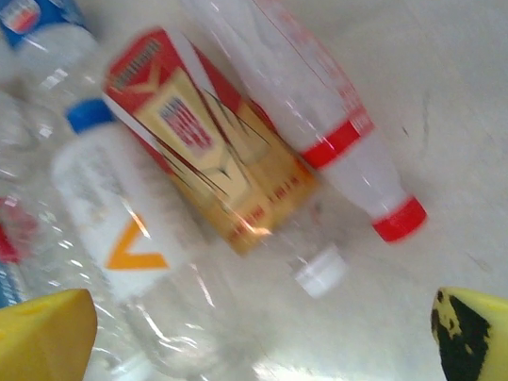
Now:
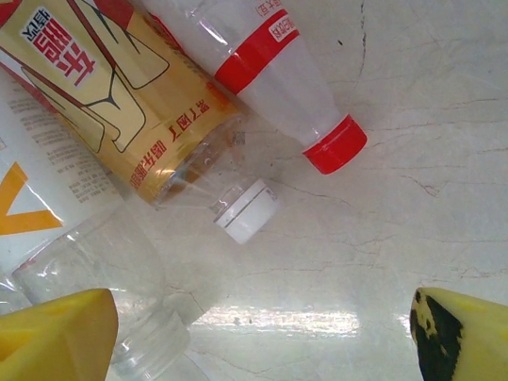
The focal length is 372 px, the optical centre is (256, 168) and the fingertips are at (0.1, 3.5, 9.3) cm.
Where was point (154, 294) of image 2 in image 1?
[226, 336]
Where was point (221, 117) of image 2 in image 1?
[307, 189]
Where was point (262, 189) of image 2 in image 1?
[335, 251]
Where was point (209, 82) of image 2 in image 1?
[297, 159]
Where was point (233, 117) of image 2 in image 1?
[315, 189]
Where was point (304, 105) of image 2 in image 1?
[375, 184]
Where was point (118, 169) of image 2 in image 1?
[219, 224]
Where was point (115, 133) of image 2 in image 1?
[222, 195]
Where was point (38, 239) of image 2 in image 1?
[148, 277]
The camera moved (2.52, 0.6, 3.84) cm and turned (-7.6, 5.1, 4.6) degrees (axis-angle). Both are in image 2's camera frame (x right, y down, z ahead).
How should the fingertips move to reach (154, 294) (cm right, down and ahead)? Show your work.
Same point in image 1: (226, 336)
Lens distortion: small
Without the rotation = (226, 336) rotated by (7.6, -5.1, -4.6) degrees = (206, 284)
Disparity in x = 206 - 154 = 52 px
Pixels from centre = 206 - 256 = -50 px
Depth = (focal length * move right - pixels from centre * move ahead) / disparity = (372 * 2.52 - (-50) * 3.84) / 52 = (937.44 - (-192)) / 52 = 1129.44 / 52 = 21.7 cm
Right of the camera = (x - centre x) * depth / focal length = (154 - 256) * 21.7 / 372 = -6.0 cm
Down from the camera = (y - centre y) * depth / focal length = (294 - 168) * 21.7 / 372 = 7.3 cm
Offset = (right, down, depth) - fingertips = (-6.0, 7.3, 21.7) - (0.1, 3.5, 9.3) = (-6.1, 3.8, 12.4) cm
Between the fingers? no
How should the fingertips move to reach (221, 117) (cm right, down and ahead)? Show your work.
Same point in image 1: (307, 189)
Lens distortion: small
Without the rotation = (307, 189) rotated by (7.6, -5.1, -4.6) degrees = (273, 137)
Disparity in x = 273 - 221 = 52 px
Pixels from centre = 273 - 256 = 17 px
Depth = (focal length * move right - pixels from centre * move ahead) / disparity = (372 * 2.52 - 17 * 3.84) / 52 = (937.44 - 65.28) / 52 = 872.16 / 52 = 16.8 cm
Right of the camera = (x - centre x) * depth / focal length = (221 - 256) * 16.8 / 372 = -1.6 cm
Down from the camera = (y - centre y) * depth / focal length = (117 - 168) * 16.8 / 372 = -2.3 cm
Offset = (right, down, depth) - fingertips = (-1.6, -2.3, 16.8) - (0.1, 3.5, 9.3) = (-1.7, -5.8, 7.5) cm
Between the fingers? no
